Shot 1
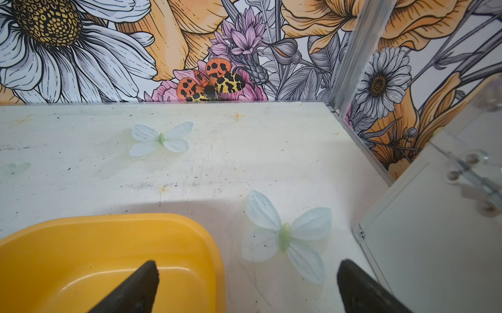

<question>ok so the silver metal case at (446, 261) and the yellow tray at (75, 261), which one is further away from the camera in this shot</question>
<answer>The yellow tray.</answer>
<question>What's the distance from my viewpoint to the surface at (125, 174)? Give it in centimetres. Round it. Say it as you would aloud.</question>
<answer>Twenty-five centimetres.</answer>
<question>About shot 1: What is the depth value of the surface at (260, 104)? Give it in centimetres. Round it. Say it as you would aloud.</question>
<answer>Forty-one centimetres.</answer>
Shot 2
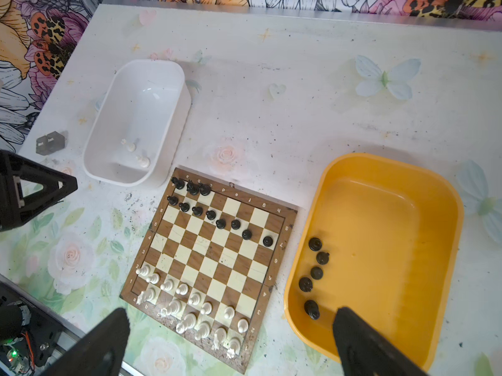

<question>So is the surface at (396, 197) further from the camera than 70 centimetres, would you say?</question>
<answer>Nope.</answer>
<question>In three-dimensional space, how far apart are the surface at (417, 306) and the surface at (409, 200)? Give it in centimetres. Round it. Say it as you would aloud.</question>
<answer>Fourteen centimetres.</answer>
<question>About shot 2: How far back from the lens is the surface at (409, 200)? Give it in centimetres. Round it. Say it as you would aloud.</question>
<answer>Thirty-four centimetres.</answer>
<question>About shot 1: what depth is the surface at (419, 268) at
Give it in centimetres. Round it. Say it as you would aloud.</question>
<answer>Fourteen centimetres.</answer>
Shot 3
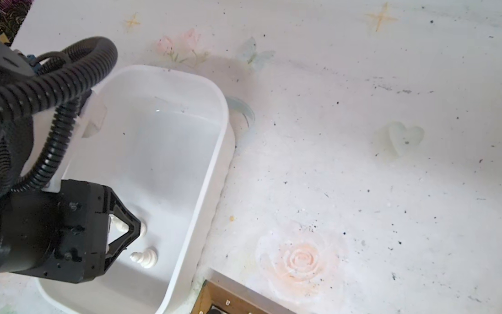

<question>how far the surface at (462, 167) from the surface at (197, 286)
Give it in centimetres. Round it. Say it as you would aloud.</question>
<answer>Twenty-nine centimetres.</answer>
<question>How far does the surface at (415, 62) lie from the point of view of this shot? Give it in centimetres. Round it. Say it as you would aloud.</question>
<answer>Thirty-five centimetres.</answer>
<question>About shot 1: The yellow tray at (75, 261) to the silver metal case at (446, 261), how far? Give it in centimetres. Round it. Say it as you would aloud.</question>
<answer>Twenty-eight centimetres.</answer>
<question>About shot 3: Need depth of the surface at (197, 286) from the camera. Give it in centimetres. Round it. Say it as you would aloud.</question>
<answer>Thirty-two centimetres.</answer>
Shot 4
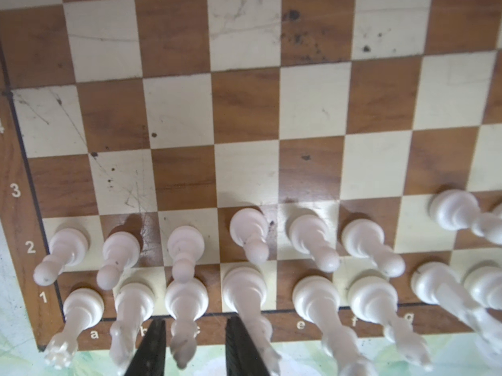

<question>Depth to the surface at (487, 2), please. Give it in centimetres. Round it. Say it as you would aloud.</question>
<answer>Eleven centimetres.</answer>
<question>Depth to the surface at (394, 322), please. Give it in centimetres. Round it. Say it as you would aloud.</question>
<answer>Twelve centimetres.</answer>
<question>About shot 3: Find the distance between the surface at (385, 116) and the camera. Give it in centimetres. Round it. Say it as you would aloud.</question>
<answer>Thirty-three centimetres.</answer>
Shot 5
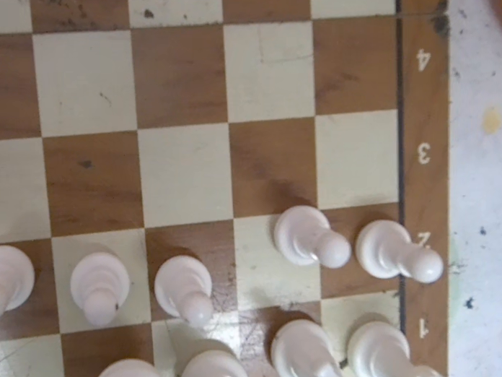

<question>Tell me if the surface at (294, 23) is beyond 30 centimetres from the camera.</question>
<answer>Nope.</answer>
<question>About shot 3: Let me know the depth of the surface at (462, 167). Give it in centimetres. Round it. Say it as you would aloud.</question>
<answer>Thirty centimetres.</answer>
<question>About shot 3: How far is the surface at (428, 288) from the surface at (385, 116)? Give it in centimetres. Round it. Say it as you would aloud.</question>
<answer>Seventeen centimetres.</answer>
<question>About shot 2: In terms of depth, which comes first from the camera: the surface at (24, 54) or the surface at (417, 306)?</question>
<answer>The surface at (417, 306).</answer>
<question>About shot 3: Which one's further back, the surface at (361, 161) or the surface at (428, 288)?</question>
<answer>The surface at (361, 161).</answer>
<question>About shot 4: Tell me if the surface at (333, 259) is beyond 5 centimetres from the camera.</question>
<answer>Yep.</answer>
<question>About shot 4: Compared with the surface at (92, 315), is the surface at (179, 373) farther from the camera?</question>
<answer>Yep.</answer>
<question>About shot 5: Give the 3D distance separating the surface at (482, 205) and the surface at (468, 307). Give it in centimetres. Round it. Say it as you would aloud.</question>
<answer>Three centimetres.</answer>
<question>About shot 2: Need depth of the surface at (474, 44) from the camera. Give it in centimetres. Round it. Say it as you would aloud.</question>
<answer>Forty-one centimetres.</answer>
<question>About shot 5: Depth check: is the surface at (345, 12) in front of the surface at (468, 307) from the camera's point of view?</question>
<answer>Yep.</answer>
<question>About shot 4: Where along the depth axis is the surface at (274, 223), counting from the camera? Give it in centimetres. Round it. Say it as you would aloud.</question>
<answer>Twelve centimetres.</answer>
